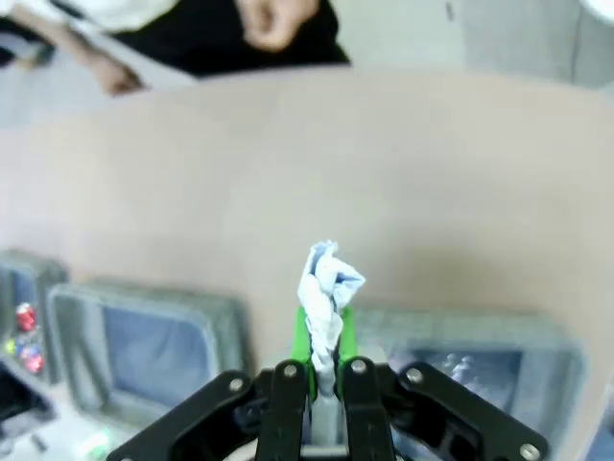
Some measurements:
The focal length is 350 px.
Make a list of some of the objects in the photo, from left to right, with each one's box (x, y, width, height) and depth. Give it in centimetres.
- gray fabric storage bin: [0, 250, 67, 134], 55.7 cm
- red wrapped candy: [16, 303, 19, 28], 50.0 cm
- red wrapped candy: [20, 346, 25, 28], 49.6 cm
- gray fabric storage bin: [50, 281, 202, 149], 46.9 cm
- gray fabric storage bin: [354, 303, 231, 156], 31.1 cm

